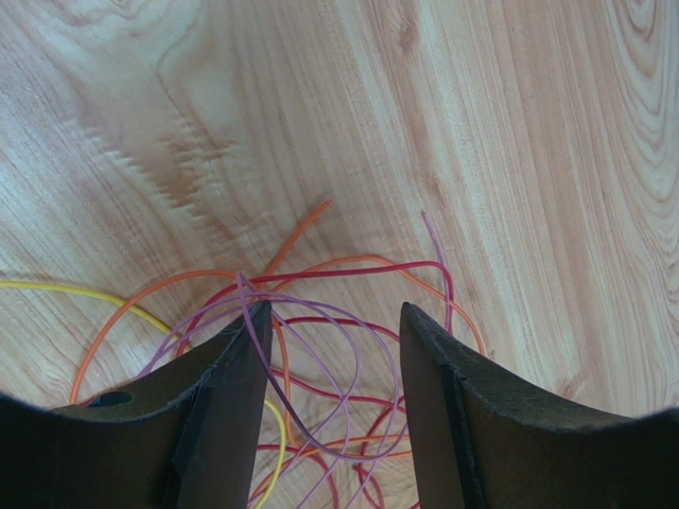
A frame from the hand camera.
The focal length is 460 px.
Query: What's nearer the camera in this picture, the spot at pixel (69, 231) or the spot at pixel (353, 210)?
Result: the spot at pixel (69, 231)
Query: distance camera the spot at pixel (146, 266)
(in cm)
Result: 14.8 cm
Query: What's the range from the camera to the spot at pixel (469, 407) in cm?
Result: 7.3 cm
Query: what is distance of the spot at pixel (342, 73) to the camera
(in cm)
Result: 15.6 cm
